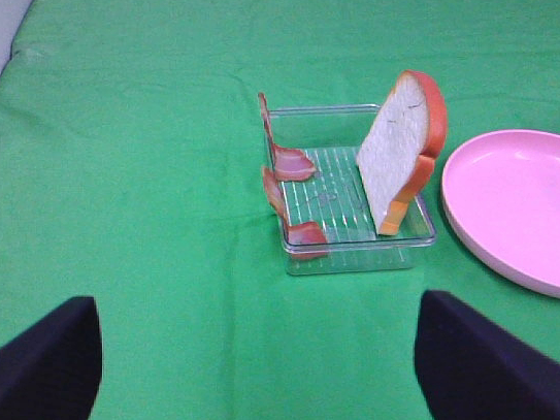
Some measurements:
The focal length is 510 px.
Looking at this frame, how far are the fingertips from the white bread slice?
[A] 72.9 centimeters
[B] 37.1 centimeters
B
